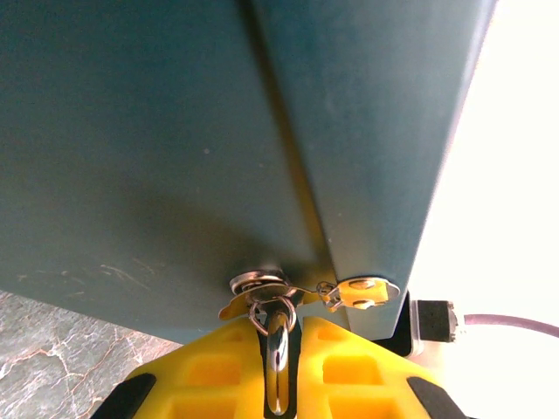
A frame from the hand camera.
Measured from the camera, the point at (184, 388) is 0.06 m away.
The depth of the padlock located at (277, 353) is 0.07 m.
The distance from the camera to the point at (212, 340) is 0.08 m.
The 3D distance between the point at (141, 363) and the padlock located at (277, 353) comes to 0.11 m.
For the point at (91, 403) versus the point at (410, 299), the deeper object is the point at (410, 299).
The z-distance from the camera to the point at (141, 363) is 0.16 m.
